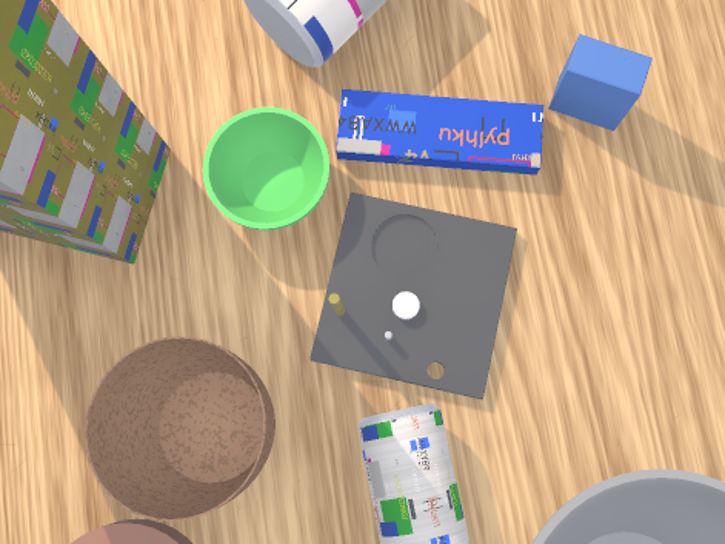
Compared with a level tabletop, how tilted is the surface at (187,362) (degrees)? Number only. 78
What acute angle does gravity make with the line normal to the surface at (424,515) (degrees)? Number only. 6
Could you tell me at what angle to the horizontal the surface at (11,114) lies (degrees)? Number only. 90
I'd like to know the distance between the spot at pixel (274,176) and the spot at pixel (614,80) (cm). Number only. 23.4
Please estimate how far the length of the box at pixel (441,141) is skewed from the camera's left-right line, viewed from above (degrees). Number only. 5
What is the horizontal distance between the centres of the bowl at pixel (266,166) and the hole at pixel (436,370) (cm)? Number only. 17.1
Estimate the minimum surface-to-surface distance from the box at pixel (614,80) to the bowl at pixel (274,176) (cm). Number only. 15.9
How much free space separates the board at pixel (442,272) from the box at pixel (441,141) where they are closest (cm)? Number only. 2.5
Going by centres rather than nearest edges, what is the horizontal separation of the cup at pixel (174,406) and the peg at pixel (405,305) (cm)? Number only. 14.8
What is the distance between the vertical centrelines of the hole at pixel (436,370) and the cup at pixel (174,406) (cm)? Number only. 14.9
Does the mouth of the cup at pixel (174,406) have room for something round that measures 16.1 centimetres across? nope
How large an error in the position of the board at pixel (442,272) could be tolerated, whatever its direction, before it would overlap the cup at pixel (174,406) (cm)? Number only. 3.6
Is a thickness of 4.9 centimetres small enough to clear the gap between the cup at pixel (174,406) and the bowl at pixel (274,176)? yep
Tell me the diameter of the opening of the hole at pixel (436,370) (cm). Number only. 1.2
